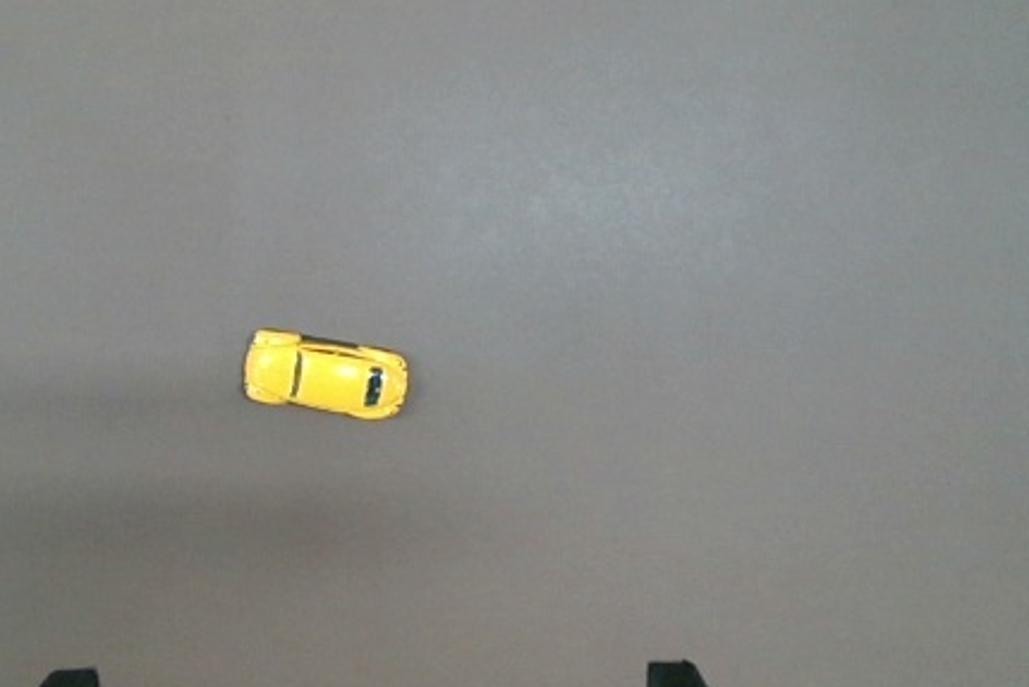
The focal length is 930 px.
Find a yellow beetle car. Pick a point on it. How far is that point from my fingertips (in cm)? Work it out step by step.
Where the fingertips would meet: pixel (378, 678), depth ≈ 16.4 cm
Yellow beetle car: pixel (329, 374), depth ≈ 58.3 cm
Forward = object depth − fingertip depth = 58.3 − 16.4 = 41.9 cm
Right of the fingertips ≈ -5.8 cm
Down from the fingertips ≈ -3.9 cm
Straight-line distance = √(forward² + right² + down²) = √(41.9² + (-5.8)² + (-3.9)²) = 42.5 cm
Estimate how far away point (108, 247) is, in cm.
61.2
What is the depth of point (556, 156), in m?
0.609
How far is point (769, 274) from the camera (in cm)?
61.5
